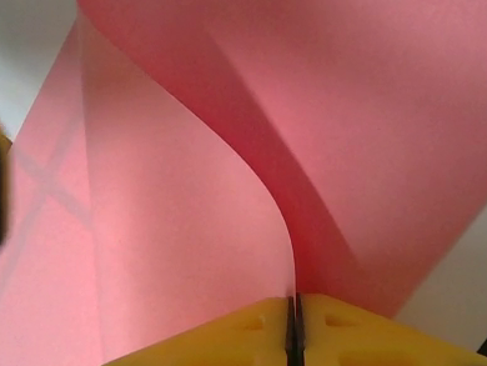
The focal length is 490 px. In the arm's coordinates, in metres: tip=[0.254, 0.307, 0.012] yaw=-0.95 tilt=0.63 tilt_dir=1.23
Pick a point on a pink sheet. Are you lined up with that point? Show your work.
Pink sheet: at (334, 29)
Spot straight below the gripper: (300, 319)
Gap right in the image ≈ 0.008 m
Gap up in the image ≈ 0.054 m
Image right, in the arm's axes = (cos(yaw), sin(yaw)) = (cos(-0.95), sin(-0.95)) = (0.582, -0.813)
Image up, in the arm's axes = (-sin(yaw), cos(yaw)) = (0.813, 0.582)
Move = gap right · image right + gap up · image up = 0.008 · (0.582, -0.813) + 0.054 · (0.813, 0.582) = (0.049, 0.025) m
Target = tip + move = (0.254, 0.307) + (0.049, 0.025) = (0.303, 0.332) m
Length of the move = √(0.049² + 0.025²) = 0.055 m
Lined up (within 0.02 m)? 0.055 ≥ 0.02, so no
